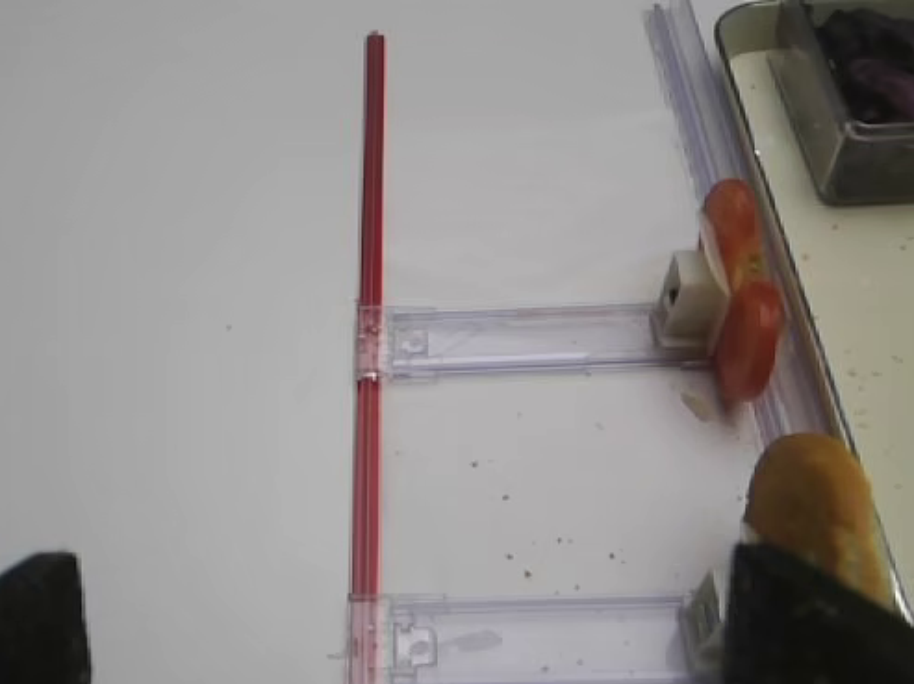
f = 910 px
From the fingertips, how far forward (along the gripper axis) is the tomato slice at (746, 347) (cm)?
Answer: 22.5 centimeters
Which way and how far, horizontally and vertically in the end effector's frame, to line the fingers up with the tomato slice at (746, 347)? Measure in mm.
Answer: 132 millimeters to the right; 36 millimeters down
